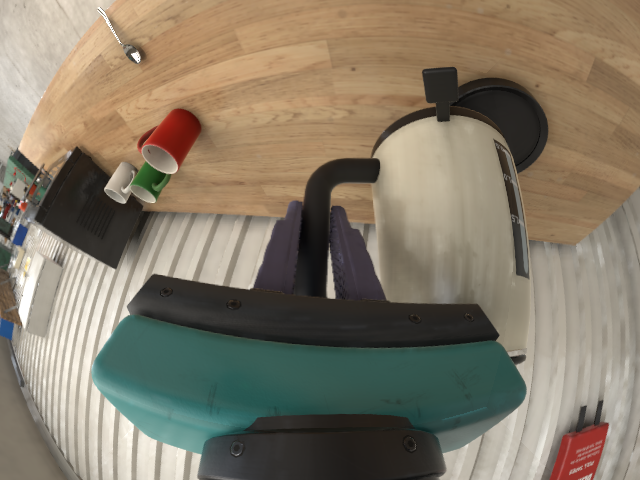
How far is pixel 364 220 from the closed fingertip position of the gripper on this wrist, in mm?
396

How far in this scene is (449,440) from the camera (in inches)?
1.96

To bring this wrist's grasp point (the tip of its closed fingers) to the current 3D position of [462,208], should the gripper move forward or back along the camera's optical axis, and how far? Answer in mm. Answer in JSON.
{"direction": "back", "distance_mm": 67}

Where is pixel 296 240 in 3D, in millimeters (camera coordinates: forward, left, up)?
(138, 13, 0)

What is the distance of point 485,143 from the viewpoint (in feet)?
0.495

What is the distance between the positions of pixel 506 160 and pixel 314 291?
18.1cm

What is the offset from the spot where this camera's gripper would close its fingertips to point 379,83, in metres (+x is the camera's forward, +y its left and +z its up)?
(0.058, -0.080, 0.180)

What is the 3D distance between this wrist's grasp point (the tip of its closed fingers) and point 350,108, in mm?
202

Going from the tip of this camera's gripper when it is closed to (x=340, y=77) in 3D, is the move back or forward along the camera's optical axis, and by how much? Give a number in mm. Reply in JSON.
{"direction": "forward", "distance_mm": 62}

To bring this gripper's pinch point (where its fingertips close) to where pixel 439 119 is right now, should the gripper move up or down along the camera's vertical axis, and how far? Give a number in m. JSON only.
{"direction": "up", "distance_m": 0.076}

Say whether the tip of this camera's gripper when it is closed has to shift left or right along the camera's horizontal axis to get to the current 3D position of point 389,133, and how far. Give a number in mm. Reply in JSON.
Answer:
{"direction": "right", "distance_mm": 66}

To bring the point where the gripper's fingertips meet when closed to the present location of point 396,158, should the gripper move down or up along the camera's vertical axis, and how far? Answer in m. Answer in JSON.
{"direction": "up", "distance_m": 0.046}

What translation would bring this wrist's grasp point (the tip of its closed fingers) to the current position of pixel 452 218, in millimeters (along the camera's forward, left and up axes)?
(-66, -88, -6)

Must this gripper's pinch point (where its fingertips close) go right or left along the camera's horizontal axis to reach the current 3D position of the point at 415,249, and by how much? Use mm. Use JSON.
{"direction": "right", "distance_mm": 67}

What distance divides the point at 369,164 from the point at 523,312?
0.555 ft

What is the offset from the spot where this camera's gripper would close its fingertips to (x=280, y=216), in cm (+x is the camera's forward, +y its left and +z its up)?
(44.7, 10.2, 4.3)

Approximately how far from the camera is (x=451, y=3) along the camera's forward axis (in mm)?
142

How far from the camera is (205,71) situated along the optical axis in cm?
27.6

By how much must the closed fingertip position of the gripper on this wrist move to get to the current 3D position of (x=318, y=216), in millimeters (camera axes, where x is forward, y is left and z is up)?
(-28, -3, -3)

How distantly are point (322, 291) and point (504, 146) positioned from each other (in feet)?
0.632
